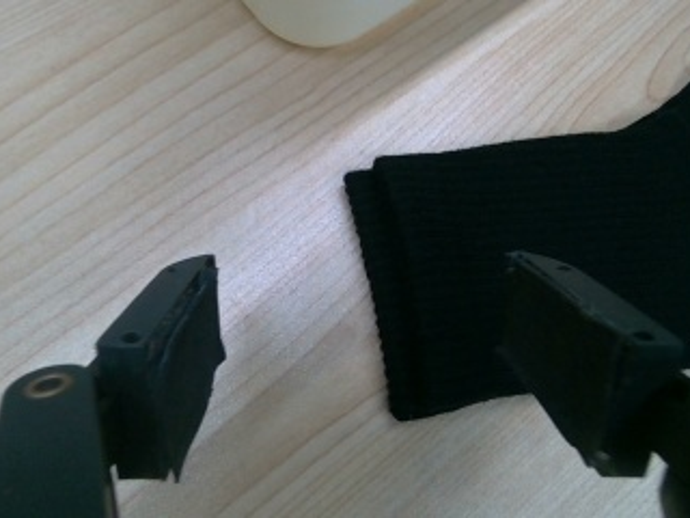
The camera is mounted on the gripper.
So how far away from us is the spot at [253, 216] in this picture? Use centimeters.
14.4 cm
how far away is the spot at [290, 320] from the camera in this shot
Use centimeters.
13.8 cm
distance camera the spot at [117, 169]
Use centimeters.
14.3 cm
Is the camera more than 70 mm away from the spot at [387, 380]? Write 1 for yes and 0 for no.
1
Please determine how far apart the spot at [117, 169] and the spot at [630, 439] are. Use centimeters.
14.6 cm
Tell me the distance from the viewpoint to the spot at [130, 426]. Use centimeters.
6.7 cm
